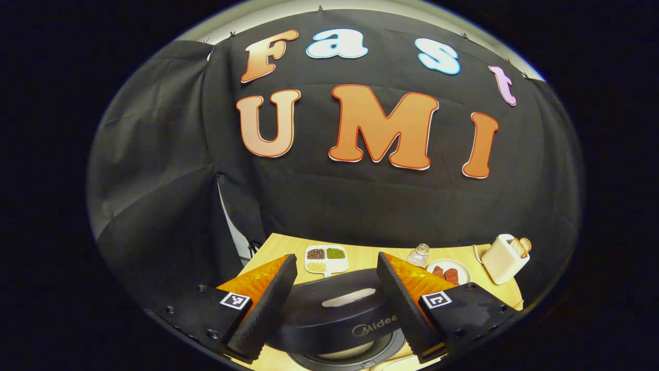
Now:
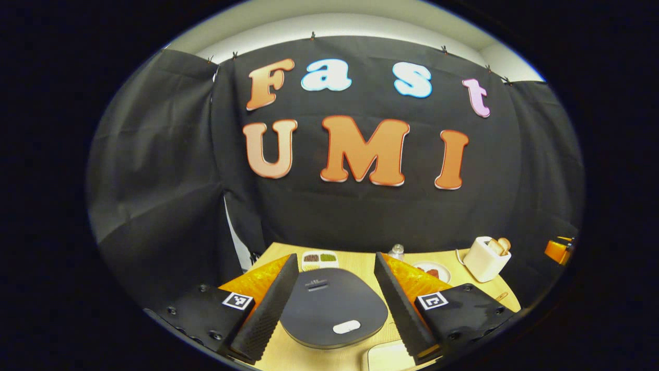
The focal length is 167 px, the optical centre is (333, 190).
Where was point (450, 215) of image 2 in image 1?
[473, 207]
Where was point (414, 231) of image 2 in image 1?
[436, 224]
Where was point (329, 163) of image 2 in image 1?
[340, 139]
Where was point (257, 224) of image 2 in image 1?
[255, 211]
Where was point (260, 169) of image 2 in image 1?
[256, 147]
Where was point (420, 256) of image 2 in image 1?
[438, 252]
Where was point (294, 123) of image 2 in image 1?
[296, 93]
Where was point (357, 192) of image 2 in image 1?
[373, 175]
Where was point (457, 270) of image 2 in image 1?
[476, 270]
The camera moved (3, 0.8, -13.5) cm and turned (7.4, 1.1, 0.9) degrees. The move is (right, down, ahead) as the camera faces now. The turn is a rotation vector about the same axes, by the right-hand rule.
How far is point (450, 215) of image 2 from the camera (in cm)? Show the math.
Same point in image 1: (473, 207)
Lens distortion: too large to triangulate
Estimated depth ~ 67.8 cm
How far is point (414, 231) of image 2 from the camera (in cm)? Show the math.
Same point in image 1: (436, 224)
Lens distortion: too large to triangulate
Estimated depth ~ 73.9 cm
